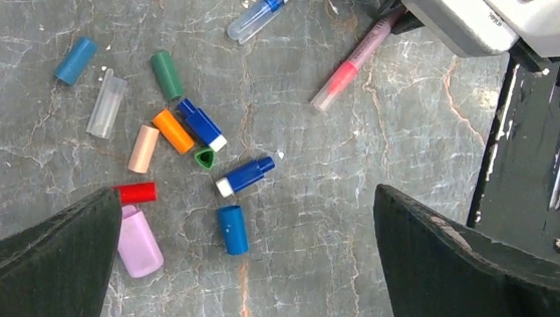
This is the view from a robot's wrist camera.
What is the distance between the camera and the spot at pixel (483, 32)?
15.1 cm.
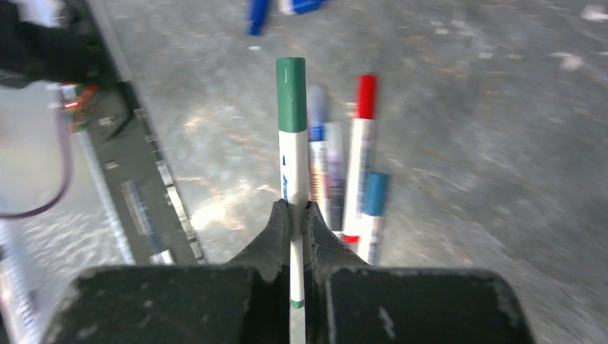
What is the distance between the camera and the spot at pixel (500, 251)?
19.3 cm.
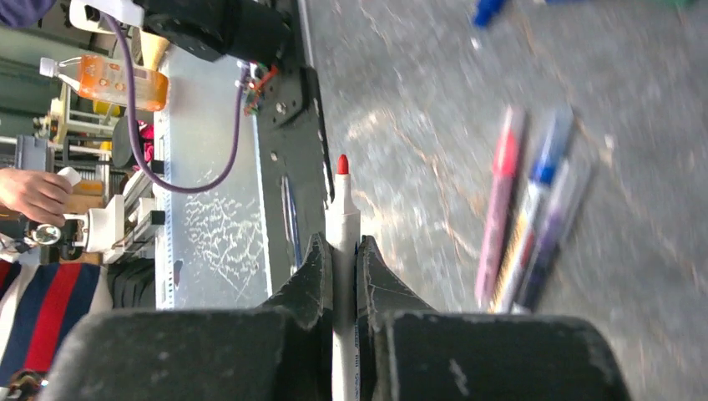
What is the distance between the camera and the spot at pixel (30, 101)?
394.9 cm.
